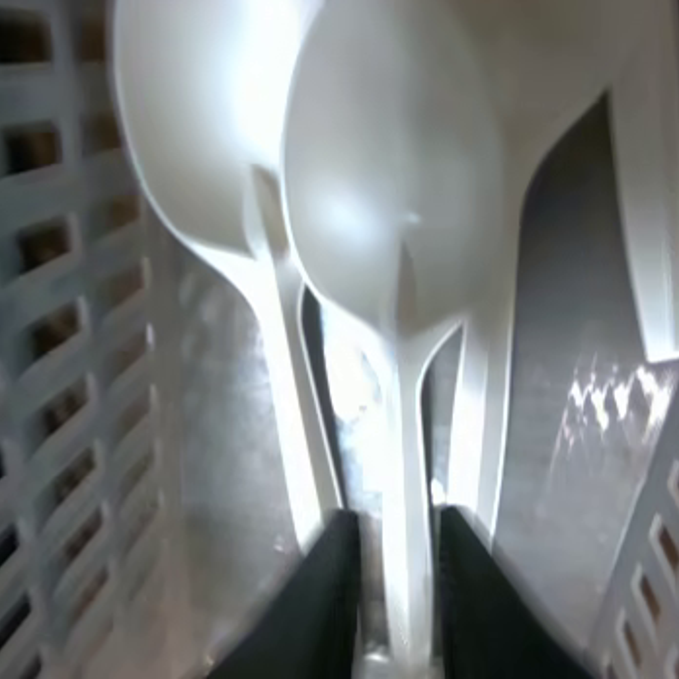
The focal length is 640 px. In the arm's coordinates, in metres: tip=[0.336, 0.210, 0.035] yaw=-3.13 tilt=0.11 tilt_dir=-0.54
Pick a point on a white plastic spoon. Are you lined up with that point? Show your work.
White plastic spoon: at (391, 180)
Spot straight below the gripper: (402, 446)
Error right in the picture ≈ -0.001 m
Error up in the picture ≈ 0.052 m
Picture right, in the arm's axes = (cos(yaw), sin(yaw)) = (cos(-3.13), sin(-3.13)) = (-1.000, -0.012)
Picture up, in the arm's axes = (-sin(yaw), cos(yaw)) = (0.012, -1.000)
Move = error right * picture right + error up * picture up = -0.001 * (-1.000, -0.012) + 0.052 * (0.012, -1.000) = (0.002, -0.052) m
New position = tip + move = (0.336, 0.210) + (0.002, -0.052) = (0.338, 0.158) m
Distance to move = sqrt(0.002^2 + (-0.052)^2) = 0.052 m
Lined up (within 0.02 m)? 0.052 >= 0.02, so no
